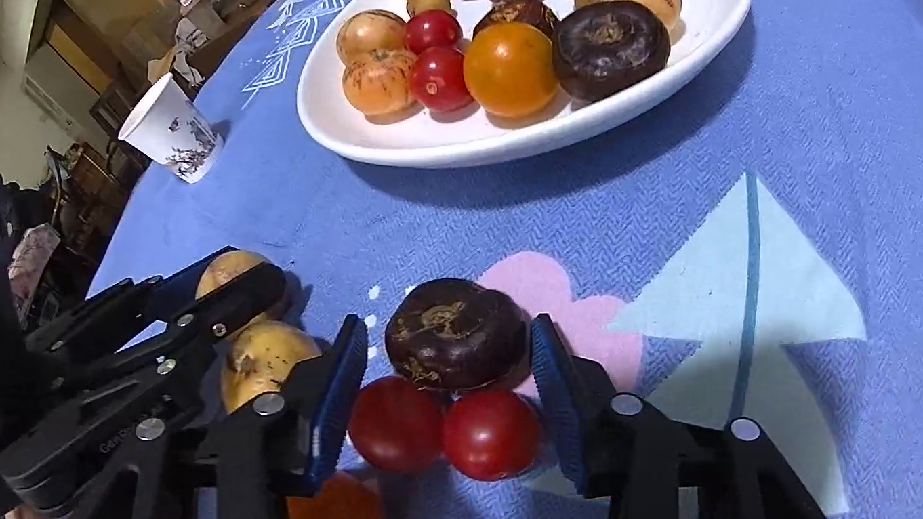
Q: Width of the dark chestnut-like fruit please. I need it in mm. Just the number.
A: 41
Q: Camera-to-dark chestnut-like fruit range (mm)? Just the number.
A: 105
